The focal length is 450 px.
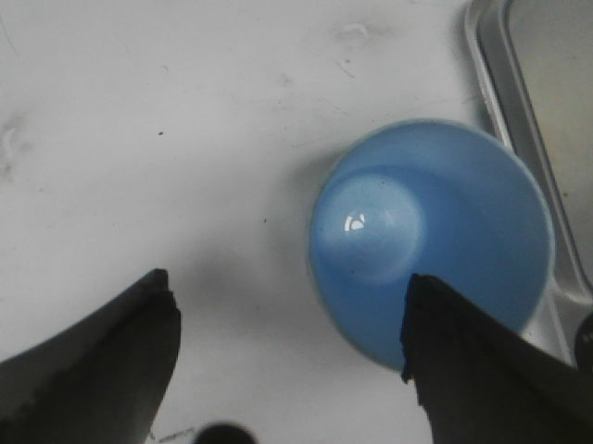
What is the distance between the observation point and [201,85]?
0.217 m

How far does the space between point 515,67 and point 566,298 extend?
10.4 centimetres

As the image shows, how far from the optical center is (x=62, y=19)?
214mm

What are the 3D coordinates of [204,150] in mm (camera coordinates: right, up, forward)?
(-44, 24, 216)

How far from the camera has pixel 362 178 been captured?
8.45 inches

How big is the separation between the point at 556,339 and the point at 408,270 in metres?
0.073

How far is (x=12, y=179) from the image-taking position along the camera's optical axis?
20.9 centimetres

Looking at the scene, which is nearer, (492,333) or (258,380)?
(492,333)

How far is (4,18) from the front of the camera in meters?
0.212

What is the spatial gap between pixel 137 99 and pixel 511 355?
19.2cm

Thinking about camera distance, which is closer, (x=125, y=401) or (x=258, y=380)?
(x=125, y=401)

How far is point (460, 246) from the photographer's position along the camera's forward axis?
18.5 centimetres

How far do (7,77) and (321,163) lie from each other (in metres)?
0.150

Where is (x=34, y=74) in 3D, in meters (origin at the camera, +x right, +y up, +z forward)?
(-0.121, 0.059, 0.212)

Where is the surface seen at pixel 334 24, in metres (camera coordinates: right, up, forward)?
(0.018, 0.087, 0.223)

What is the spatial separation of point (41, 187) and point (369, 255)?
15.6 cm

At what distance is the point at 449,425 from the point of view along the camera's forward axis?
9.2cm

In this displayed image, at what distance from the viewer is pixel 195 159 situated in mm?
216

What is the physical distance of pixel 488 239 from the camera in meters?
0.171

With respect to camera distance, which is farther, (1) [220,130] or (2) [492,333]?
(1) [220,130]

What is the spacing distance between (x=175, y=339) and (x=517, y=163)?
11.6 centimetres
